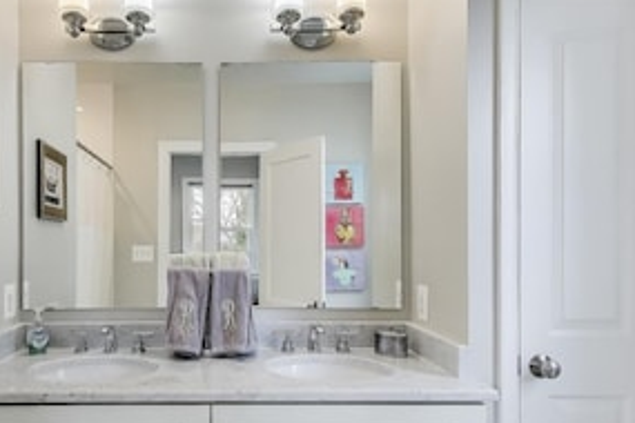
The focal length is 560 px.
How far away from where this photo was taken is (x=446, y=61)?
1.97 metres

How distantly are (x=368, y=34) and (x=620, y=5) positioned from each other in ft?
2.64

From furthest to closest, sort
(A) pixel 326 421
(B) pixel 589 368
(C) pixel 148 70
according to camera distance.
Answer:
(C) pixel 148 70 → (B) pixel 589 368 → (A) pixel 326 421

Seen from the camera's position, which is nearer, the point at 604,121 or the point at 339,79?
the point at 604,121

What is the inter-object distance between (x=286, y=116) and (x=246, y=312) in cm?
79

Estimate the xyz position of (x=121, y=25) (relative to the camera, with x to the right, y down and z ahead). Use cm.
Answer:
(-77, -71, 211)

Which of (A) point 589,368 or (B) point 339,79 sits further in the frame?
(B) point 339,79

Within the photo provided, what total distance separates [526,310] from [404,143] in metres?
0.81

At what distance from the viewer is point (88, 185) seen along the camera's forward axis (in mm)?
2103

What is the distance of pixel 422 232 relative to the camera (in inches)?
84.4

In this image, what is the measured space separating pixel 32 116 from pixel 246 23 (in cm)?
92

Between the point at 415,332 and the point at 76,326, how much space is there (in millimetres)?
1287

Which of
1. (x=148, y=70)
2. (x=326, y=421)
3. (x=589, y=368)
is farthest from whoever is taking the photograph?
(x=148, y=70)

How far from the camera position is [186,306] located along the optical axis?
6.35ft

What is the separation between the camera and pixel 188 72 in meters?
2.21

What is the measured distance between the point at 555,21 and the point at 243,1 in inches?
42.7

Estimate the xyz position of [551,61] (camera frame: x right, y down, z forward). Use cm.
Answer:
(65, -43, 188)

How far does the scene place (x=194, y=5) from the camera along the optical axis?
7.31 ft

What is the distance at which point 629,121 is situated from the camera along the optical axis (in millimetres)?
1887

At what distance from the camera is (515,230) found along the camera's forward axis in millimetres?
1806

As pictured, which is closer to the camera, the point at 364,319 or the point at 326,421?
the point at 326,421

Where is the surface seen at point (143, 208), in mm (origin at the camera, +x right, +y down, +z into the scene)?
(-708, -10, 2140)

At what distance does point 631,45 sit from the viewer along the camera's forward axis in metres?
1.92
